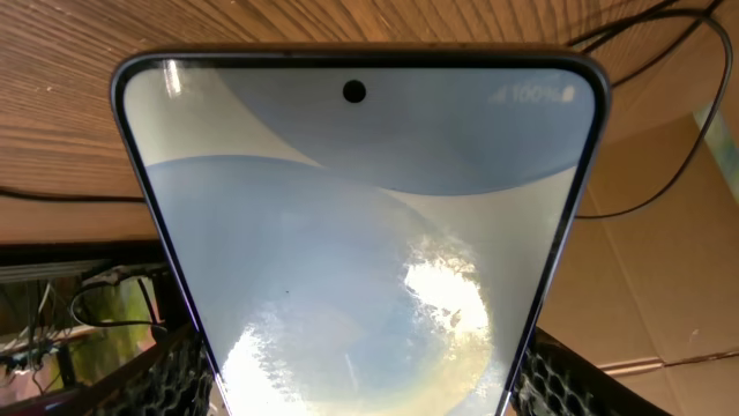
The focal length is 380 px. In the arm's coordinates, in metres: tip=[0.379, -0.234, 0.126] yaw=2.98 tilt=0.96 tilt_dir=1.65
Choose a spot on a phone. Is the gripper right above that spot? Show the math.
Phone: at (363, 175)
Going straight down, the gripper lands at: (366, 341)
Error right in the picture ≈ 0.009 m
Error up in the picture ≈ 0.035 m
Picture right, in the arm's axes = (cos(yaw), sin(yaw)) = (cos(2.98), sin(2.98)) = (-0.987, 0.161)
Picture up, in the arm's axes = (-sin(yaw), cos(yaw)) = (-0.161, -0.987)
Move = error right * picture right + error up * picture up = 0.009 * (-0.987, 0.161) + 0.035 * (-0.161, -0.987) = (-0.015, -0.033) m
Target = tip + move = (0.379, -0.234) + (-0.015, -0.033) = (0.364, -0.267) m
Length of the move = sqrt((-0.015)^2 + (-0.033)^2) = 0.036 m
Lined up (within 0.02 m)? 0.036 >= 0.02, so no
